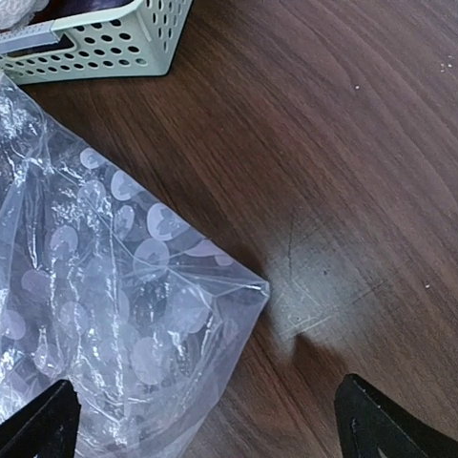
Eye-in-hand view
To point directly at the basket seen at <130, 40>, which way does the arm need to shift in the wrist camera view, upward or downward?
Up.

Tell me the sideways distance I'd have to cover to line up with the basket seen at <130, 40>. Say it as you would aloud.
Left by five centimetres.

